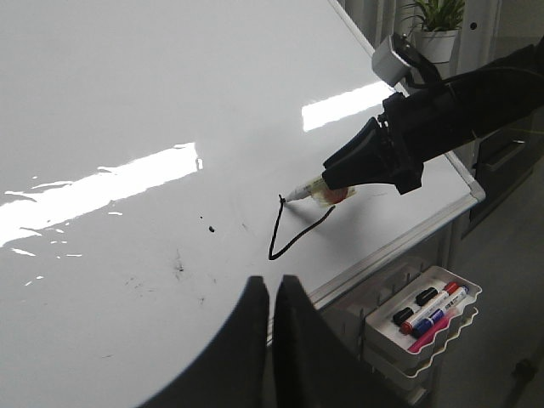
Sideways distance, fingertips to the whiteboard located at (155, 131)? Left: 0.118 meters.
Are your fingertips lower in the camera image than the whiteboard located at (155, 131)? Yes.
